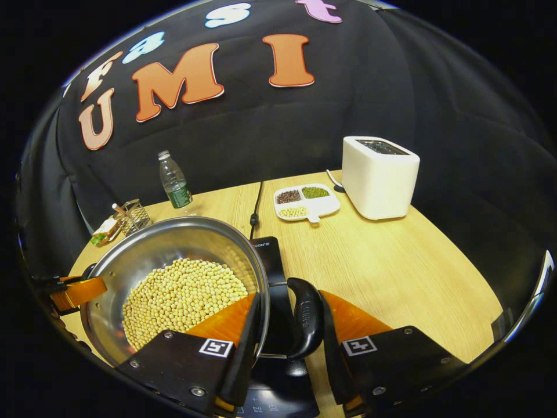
Camera-wise, pixel column 411, row 173 or pixel column 139, row 204, which is closer?
Answer:
pixel column 411, row 173
camera to pixel column 202, row 111 distance pls
Answer:
527mm
I want to know how far pixel column 301, row 117 is from the camera.
Answer:
578mm
Depth-wise, which is further back, pixel column 220, row 97 or pixel column 180, row 164?
Answer:
pixel column 180, row 164
Find the distance between pixel column 284, row 72 and the camera.
Answer:
470mm
